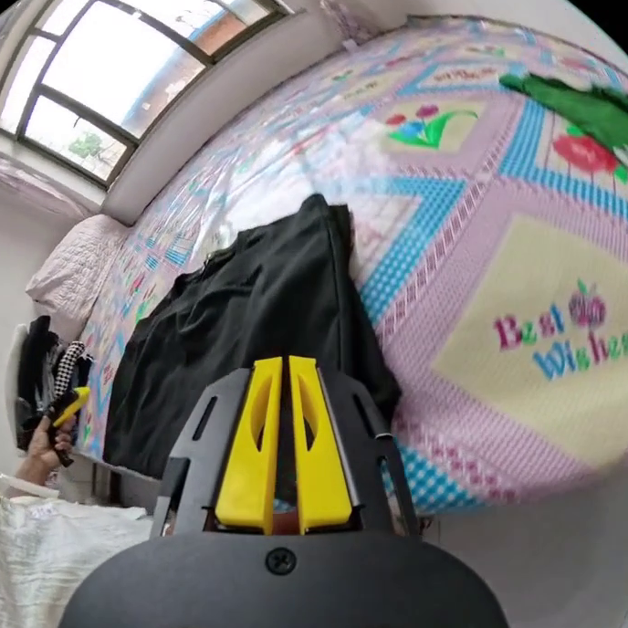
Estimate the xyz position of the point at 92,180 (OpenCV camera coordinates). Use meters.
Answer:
(-2.155, -1.512, 1.870)

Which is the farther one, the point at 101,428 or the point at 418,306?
the point at 101,428

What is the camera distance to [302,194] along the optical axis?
0.433 metres

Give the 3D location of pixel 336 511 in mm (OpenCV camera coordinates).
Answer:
(7, 49, 52)

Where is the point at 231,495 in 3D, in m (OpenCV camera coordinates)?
(-0.021, 0.047, 0.054)

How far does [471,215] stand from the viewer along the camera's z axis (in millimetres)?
235

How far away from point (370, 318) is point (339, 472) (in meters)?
0.192

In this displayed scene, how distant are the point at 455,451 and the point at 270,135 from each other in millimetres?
956

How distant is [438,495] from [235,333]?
292 millimetres

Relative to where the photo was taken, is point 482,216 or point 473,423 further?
point 482,216

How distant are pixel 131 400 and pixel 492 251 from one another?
608 millimetres

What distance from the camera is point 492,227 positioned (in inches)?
8.57

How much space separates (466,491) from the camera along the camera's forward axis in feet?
0.453

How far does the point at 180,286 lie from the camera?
0.524m

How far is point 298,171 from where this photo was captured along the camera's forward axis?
491 millimetres

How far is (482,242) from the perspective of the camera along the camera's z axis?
0.217 metres

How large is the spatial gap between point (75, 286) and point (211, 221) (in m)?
1.908

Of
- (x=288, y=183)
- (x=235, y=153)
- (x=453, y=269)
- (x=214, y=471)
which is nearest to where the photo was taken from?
(x=214, y=471)

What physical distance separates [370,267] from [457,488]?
0.220 meters

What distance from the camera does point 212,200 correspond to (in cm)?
74.9

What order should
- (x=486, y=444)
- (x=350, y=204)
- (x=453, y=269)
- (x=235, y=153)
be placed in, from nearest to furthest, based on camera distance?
(x=486, y=444), (x=453, y=269), (x=350, y=204), (x=235, y=153)

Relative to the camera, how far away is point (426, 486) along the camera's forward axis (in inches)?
6.09

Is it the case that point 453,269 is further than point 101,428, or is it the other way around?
point 101,428
